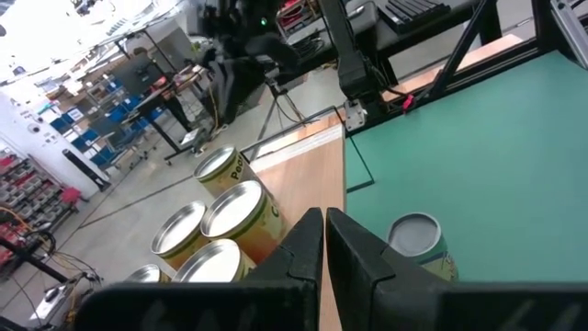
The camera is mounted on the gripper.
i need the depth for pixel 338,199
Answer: That's 0.36m.
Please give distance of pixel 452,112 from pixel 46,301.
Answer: About 3.65m apart.
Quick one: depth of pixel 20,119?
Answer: I'd estimate 4.67m.
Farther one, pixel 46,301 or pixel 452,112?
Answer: Pixel 46,301 is further away.
